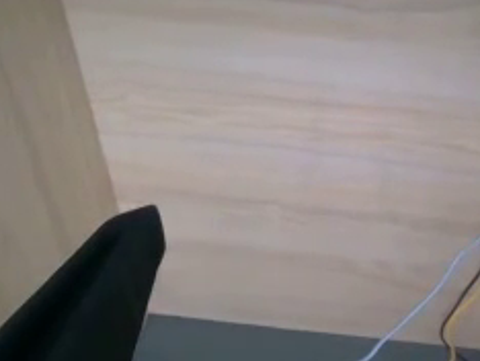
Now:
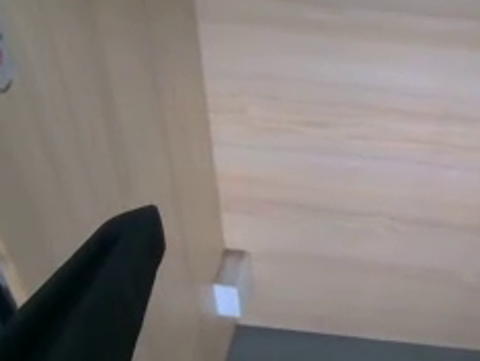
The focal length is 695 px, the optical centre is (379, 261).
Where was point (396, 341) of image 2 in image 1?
[307, 331]
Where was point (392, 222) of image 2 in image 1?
[284, 210]
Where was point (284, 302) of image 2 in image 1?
[192, 290]
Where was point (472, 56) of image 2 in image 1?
[334, 42]
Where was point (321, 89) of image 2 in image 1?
[193, 76]
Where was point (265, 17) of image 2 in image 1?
[129, 4]
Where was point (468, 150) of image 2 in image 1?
[346, 137]
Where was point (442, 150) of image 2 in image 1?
[320, 137]
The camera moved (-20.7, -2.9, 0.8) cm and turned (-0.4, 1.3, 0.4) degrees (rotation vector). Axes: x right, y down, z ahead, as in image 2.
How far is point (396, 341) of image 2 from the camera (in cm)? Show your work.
Match in image 1: (307, 331)
Lens distortion: small
Without the rotation = (307, 331) rotated by (0.4, -1.3, -0.4) degrees = (292, 327)
Disparity in x = 292 - 396 = -104 px
Pixels from centre = 292 - 379 = -87 px
Depth = (focal length · move right - pixels from centre · move ahead) / disparity = (695 · (-20.7) - (-87) · 0.8) / (-104) = (-14386.5 - (-69.6)) / (-104) = -14316.9 / (-104) = 137.7 cm
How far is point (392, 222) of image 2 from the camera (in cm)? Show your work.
Match in image 1: (284, 210)
Lens distortion: small
Without the rotation = (284, 210) rotated by (0.4, -1.3, -0.4) degrees = (267, 206)
Disparity in x = 267 - 392 = -125 px
Pixels from centre = 267 - 379 = -112 px
Depth = (focal length · move right - pixels from centre · move ahead) / disparity = (695 · (-20.7) - (-112) · 0.8) / (-125) = (-14386.5 - (-89.6)) / (-125) = -14296.9 / (-125) = 114.4 cm
